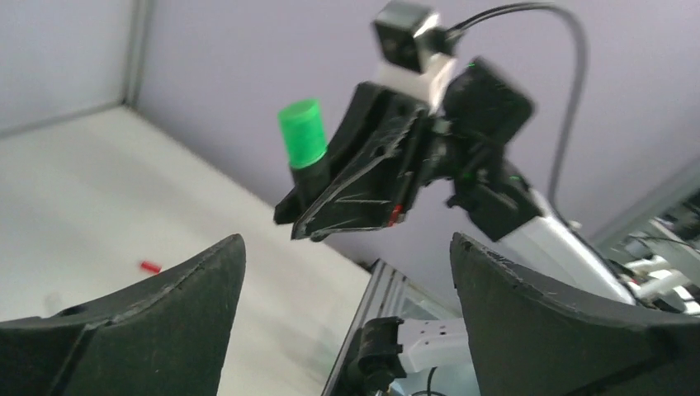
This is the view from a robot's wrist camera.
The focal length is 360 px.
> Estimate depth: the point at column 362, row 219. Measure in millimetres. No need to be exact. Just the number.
271
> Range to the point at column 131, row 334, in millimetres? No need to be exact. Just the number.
72
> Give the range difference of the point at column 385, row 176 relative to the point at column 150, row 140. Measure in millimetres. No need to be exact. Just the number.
-518
